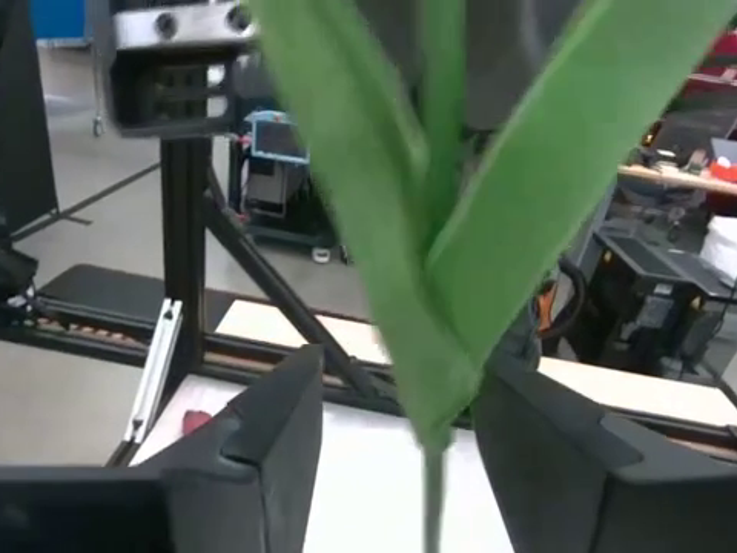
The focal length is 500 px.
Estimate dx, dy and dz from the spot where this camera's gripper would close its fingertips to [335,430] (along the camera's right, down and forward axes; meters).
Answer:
(-0.044, 0.152, 0.440)

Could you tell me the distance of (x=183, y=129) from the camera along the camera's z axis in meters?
0.15

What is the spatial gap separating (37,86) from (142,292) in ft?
4.20

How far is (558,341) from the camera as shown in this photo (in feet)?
7.20

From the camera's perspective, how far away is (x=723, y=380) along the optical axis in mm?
2377

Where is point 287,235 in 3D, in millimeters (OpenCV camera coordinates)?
(-459, -230, 2793)

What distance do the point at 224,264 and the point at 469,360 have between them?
267.3cm

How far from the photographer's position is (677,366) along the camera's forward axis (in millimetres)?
2105

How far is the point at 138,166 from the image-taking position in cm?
362.2

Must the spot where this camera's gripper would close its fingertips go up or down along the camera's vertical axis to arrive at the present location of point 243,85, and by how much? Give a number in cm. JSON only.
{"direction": "up", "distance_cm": 7.6}

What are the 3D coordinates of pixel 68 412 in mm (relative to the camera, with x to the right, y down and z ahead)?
(-975, 441, 1561)

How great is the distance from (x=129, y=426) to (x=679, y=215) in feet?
11.08

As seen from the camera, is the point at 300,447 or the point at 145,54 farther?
the point at 145,54

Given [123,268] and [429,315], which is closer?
[429,315]

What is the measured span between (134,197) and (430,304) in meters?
3.52

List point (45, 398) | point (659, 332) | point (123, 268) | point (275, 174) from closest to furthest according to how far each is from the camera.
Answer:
1. point (45, 398)
2. point (659, 332)
3. point (123, 268)
4. point (275, 174)

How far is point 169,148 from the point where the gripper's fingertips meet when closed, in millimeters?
430

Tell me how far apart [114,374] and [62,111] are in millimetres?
3227

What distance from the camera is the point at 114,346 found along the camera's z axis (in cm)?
59.3

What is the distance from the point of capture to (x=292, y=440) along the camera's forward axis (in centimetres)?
7.6

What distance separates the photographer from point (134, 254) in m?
2.54

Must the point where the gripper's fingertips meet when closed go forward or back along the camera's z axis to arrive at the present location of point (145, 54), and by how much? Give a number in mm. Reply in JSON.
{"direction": "forward", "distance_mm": 30}

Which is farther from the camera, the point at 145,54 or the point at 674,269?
the point at 674,269

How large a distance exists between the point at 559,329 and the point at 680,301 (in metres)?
0.47

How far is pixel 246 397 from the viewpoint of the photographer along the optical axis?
0.08m

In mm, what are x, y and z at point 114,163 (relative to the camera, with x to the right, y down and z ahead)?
(-1886, -837, 3594)

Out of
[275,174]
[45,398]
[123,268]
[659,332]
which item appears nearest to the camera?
[45,398]
